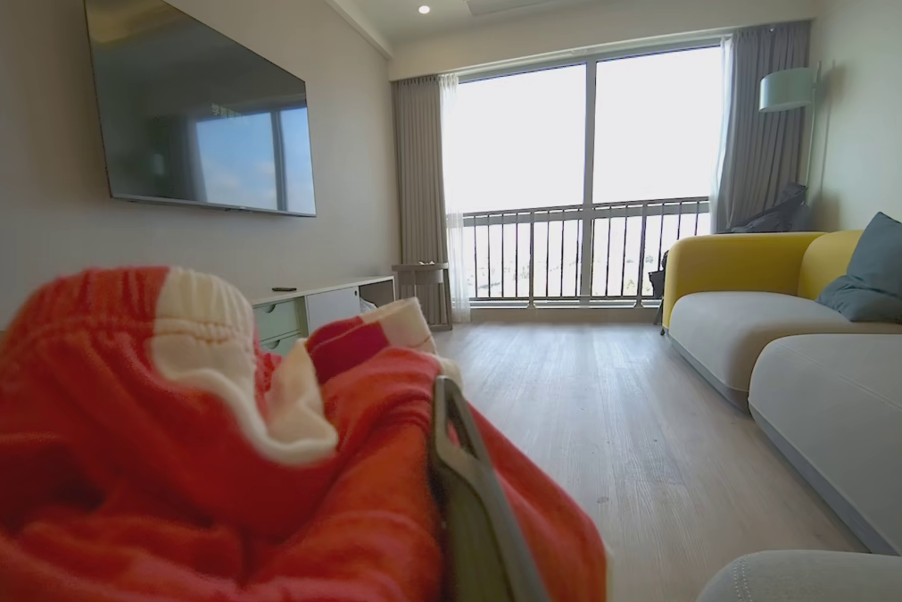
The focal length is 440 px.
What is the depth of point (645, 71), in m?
3.275
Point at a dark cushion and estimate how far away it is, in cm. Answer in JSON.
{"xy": [881, 293], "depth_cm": 142.0}
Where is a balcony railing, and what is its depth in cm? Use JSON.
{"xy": [572, 255], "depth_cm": 364.5}
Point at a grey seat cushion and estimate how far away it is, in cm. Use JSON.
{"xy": [786, 597], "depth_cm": 38.2}
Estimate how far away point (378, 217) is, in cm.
345.2
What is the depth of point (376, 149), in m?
3.452
